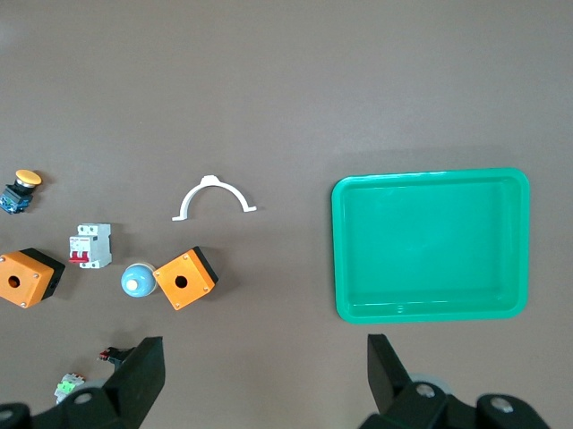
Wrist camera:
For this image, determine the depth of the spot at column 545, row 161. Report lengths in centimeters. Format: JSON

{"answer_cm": 59.6}

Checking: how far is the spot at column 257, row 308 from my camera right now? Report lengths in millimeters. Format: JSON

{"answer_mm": 651}

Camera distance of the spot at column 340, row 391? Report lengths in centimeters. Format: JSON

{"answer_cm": 66.4}

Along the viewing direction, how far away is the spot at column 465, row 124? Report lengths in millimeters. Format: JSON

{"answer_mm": 595}

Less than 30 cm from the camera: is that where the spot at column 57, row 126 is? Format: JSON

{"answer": false}

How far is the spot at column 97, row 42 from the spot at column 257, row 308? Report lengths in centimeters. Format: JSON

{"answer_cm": 56.0}

